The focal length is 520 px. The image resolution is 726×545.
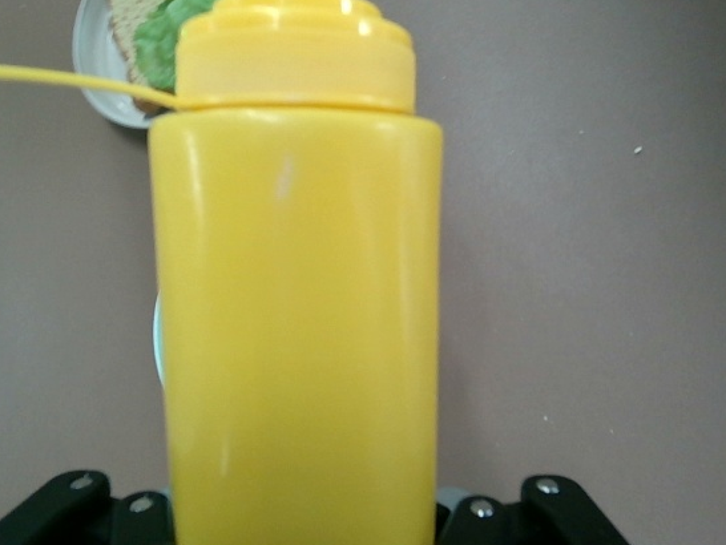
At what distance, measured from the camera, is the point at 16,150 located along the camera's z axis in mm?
484

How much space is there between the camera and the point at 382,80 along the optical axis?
0.077 metres

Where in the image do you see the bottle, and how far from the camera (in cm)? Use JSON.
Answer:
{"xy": [294, 321], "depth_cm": 7.6}

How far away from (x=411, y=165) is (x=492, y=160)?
287 millimetres

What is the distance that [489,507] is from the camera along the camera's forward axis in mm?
110

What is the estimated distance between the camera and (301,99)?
0.074 metres

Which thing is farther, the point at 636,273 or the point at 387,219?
the point at 636,273

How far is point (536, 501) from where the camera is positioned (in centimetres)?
9.9

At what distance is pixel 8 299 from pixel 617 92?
1.706 feet

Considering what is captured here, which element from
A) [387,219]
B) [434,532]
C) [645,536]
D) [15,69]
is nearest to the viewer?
[387,219]

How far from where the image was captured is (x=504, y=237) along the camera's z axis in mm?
336

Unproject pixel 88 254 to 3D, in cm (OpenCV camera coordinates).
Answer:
(-23.6, -1.5, 43.9)

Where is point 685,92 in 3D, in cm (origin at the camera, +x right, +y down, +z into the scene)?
(20.1, -11.2, 31.7)

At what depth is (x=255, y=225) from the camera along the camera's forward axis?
0.073m

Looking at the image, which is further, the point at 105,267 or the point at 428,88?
the point at 105,267

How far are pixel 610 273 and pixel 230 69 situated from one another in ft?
0.968

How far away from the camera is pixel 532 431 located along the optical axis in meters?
0.313

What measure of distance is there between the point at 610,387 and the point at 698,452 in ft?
0.181
